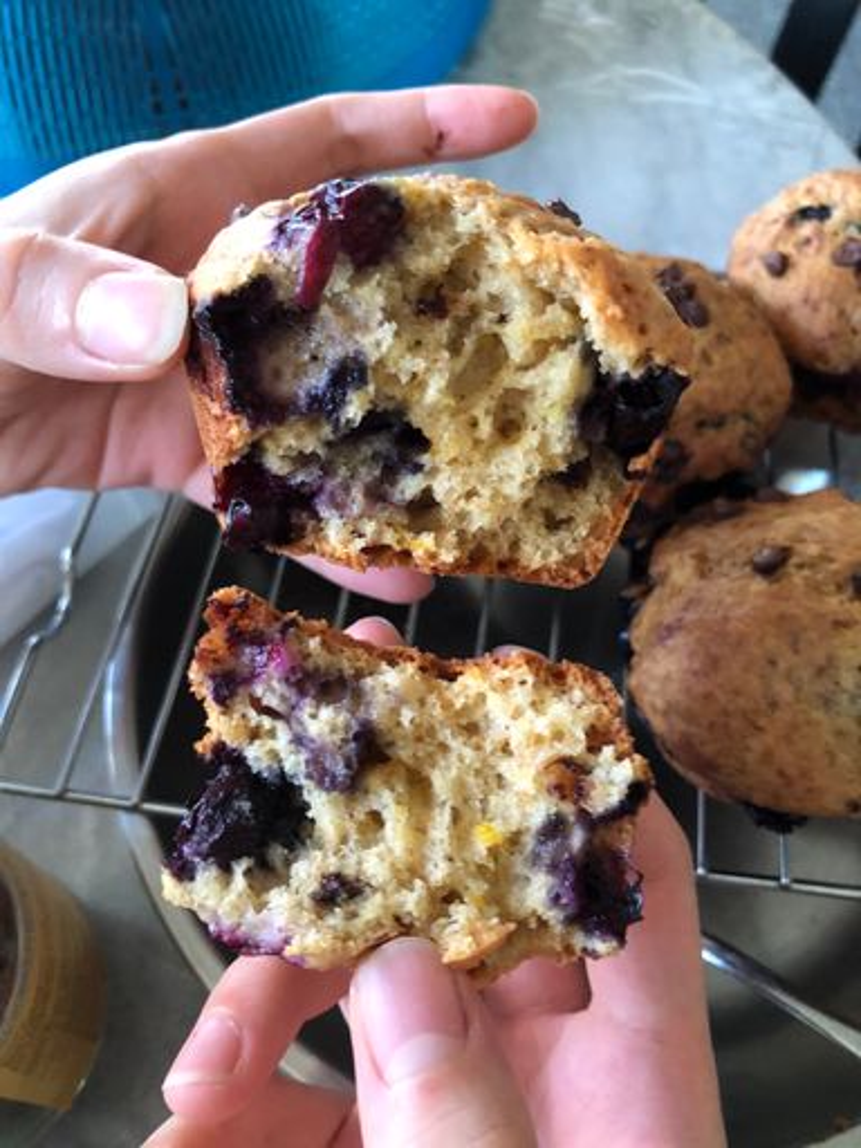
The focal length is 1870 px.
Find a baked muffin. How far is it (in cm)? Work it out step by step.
Location: (431, 377)
Endpoints: (193, 346), (669, 413)
Span in pixels = √((669 − 193)² + (413 − 346)²) = 481 px
Actual span ≈ 6.5 cm
Depth = focal length × actual span / span in pixels = 1870 × 6.5 / 481 = 25.3 cm
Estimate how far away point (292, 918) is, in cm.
25.3
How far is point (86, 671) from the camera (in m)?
0.367
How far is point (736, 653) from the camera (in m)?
0.307
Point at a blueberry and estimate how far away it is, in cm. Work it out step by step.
Location: (241, 344)
Endpoints: (238, 413), (245, 283)
Span in pixels = √((245 − 238)² + (413 − 283)²) = 130 px
Actual span ≈ 1.8 cm
Depth = focal length × actual span / span in pixels = 1870 × 1.8 / 130 = 25.9 cm
